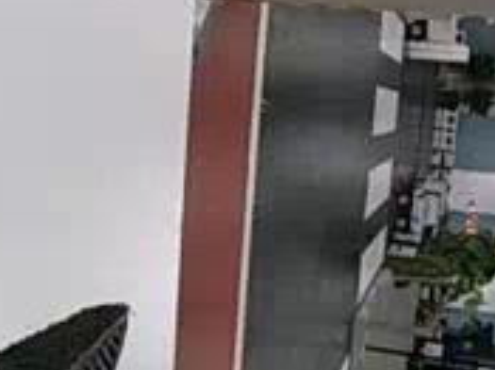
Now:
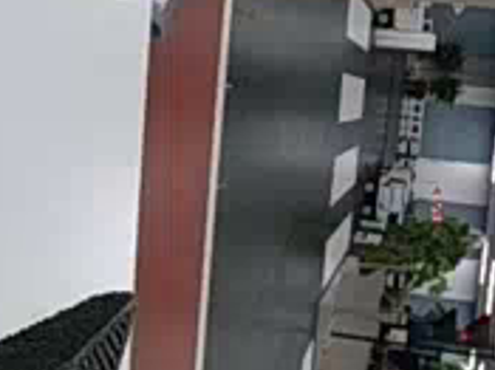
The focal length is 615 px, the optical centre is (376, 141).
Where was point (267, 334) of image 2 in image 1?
[303, 348]
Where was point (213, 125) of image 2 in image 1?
[249, 141]
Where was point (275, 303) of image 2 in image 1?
[311, 317]
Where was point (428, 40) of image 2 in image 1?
[461, 52]
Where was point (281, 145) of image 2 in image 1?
[316, 159]
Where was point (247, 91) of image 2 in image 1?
[282, 106]
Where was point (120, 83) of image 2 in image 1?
[162, 115]
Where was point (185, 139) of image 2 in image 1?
[222, 156]
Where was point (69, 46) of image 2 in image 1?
[112, 82]
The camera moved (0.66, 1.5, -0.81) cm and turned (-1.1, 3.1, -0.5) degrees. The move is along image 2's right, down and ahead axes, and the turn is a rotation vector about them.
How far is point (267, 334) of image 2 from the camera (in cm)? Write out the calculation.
Match in image 1: (303, 348)
Lens distortion: small
Without the rotation = (303, 348) rotated by (1.1, -3.1, 0.5) degrees = (268, 336)
Disparity in y = 336 - 334 = 2 px, too small to triangulate
Depth by eye ≈ 468.8 cm
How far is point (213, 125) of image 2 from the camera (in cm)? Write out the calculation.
Match in image 1: (249, 141)
Lens distortion: small
Without the rotation = (249, 141) rotated by (1.1, -3.1, 0.5) degrees = (214, 128)
Disparity in y = 128 - 125 = 3 px, too small to triangulate
Depth by eye ≈ 312.0 cm
